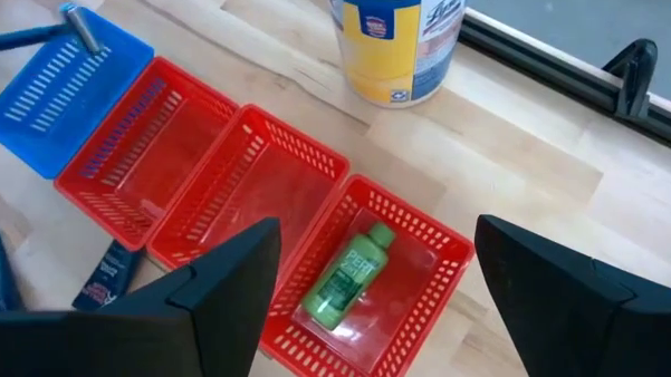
[request] Would nudging the camera rightward bring the red basket at 443,243 closer to the middle of the view?
[reply] yes
[request] To push the red basket at 443,243 off the nearer of the photo's left and right edges, which side of it do I poke, right or left?
[reply] left
